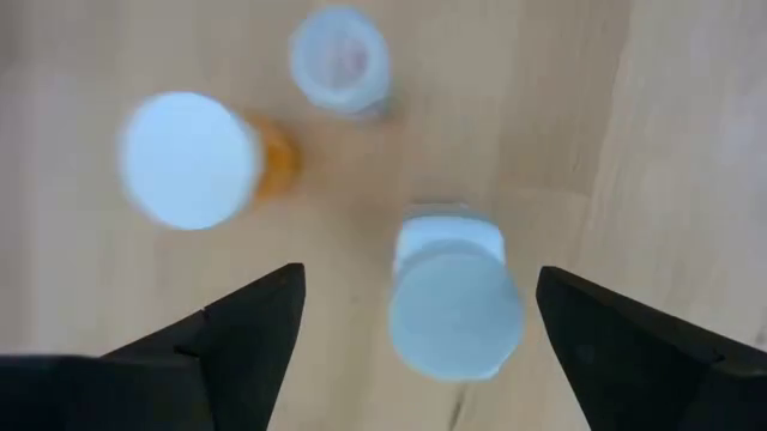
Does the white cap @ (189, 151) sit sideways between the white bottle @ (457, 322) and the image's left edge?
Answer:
yes
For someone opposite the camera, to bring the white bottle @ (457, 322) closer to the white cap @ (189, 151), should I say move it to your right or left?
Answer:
right
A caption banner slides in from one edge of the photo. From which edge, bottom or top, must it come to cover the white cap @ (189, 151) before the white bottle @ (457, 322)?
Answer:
top
